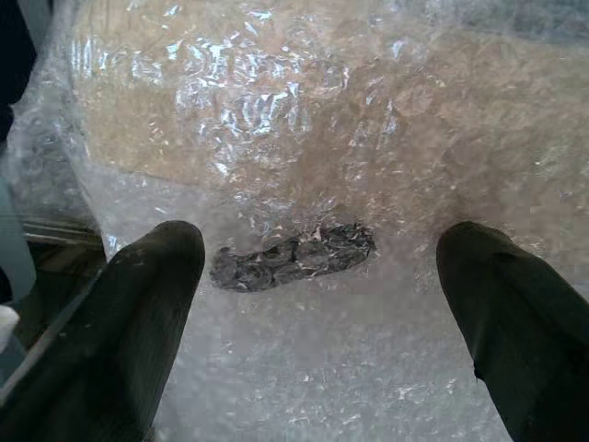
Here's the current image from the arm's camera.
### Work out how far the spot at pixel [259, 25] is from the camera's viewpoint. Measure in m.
0.088 m

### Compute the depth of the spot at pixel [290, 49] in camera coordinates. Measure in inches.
3.4 in

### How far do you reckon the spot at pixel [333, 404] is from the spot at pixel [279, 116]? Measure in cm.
11.9 cm

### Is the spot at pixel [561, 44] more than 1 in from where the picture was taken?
Yes

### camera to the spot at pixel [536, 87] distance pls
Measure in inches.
3.4 in

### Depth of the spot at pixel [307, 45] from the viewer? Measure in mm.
87 mm

